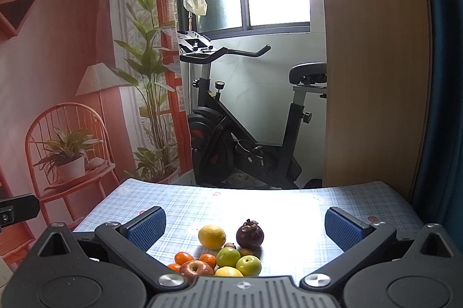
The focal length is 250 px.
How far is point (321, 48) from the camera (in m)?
1.219
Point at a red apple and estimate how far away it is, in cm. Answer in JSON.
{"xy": [194, 268], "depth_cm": 40.1}
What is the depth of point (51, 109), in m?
0.769
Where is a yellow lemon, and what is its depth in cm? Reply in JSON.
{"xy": [211, 235], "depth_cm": 49.1}
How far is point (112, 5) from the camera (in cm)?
88.3
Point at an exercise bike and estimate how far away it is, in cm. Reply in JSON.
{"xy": [224, 146], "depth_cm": 143.5}
